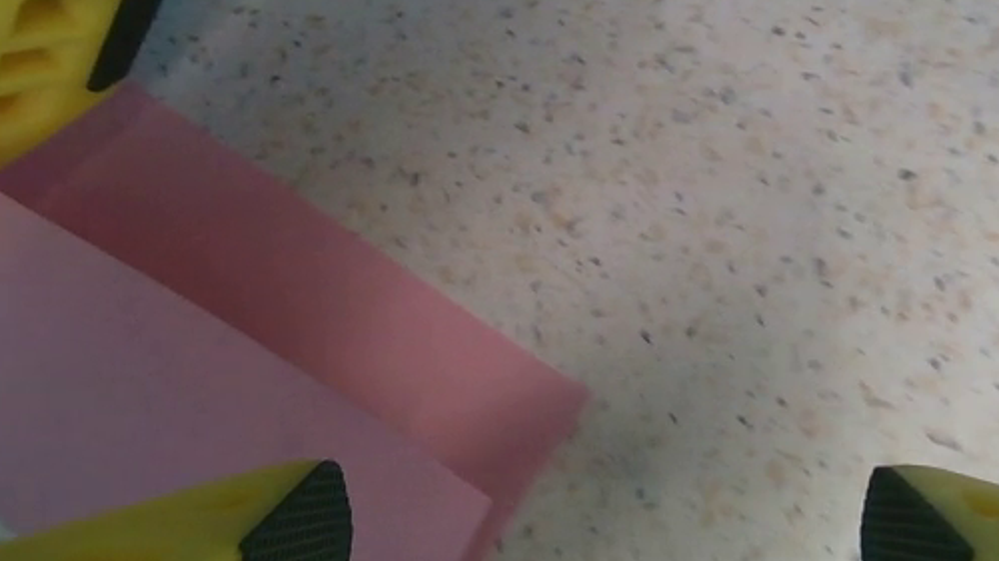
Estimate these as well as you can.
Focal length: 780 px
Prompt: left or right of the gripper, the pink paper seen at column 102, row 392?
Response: left

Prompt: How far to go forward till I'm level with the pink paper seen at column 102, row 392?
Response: 41 mm

